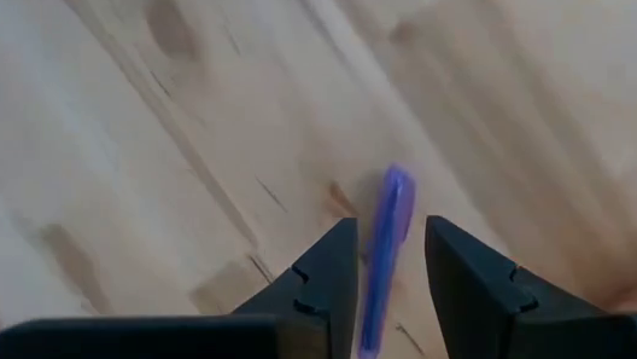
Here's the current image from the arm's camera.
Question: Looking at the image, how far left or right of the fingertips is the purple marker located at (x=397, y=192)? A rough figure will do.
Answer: right: 6 millimetres

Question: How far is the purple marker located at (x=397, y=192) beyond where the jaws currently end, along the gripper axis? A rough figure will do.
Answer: 60 millimetres

